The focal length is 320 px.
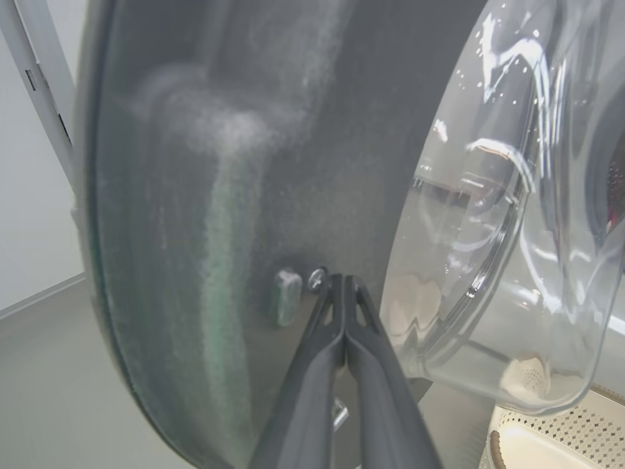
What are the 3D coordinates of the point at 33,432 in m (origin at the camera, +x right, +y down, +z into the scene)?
(-0.423, 0.300, 0.497)

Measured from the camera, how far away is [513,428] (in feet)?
1.539

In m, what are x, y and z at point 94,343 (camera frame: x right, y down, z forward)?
(-0.408, 0.205, 0.626)

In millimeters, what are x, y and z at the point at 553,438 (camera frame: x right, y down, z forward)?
(363, 309, 447)

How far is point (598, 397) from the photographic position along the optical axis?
0.388 meters

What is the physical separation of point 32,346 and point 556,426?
906 mm

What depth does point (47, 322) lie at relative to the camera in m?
0.665

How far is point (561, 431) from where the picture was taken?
43.8 cm

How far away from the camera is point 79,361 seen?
0.593 metres

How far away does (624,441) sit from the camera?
380 millimetres

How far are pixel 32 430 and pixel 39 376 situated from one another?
0.097 m

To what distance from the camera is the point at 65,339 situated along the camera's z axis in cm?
63.3

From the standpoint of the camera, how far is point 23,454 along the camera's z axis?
0.473 meters

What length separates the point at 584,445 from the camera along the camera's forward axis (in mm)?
419
